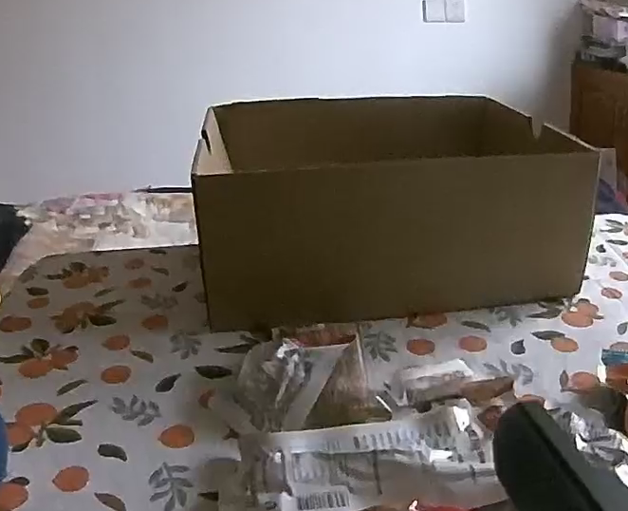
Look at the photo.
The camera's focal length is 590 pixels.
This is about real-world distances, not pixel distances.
The estimated distance from the spot at pixel (96, 98) to the spot at pixel (114, 346) is 1.9 m.
The real-world distance between the spot at pixel (431, 54) and the spot at pixel (109, 141) is approximately 1.3 m.
Looking through the camera, the spot at pixel (114, 346) is about 0.4 m away.
From the viewpoint of this photo, the spot at pixel (109, 141) is 2.1 m away.
Looking at the spot at pixel (196, 129) and the spot at pixel (487, 223), the one further back is the spot at pixel (196, 129).
